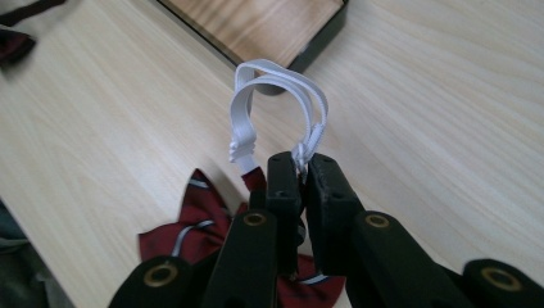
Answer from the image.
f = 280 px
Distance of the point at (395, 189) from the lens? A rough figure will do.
198 mm
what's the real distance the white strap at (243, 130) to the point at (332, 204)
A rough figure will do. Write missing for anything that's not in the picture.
79 mm
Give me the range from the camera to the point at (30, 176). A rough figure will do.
253 mm
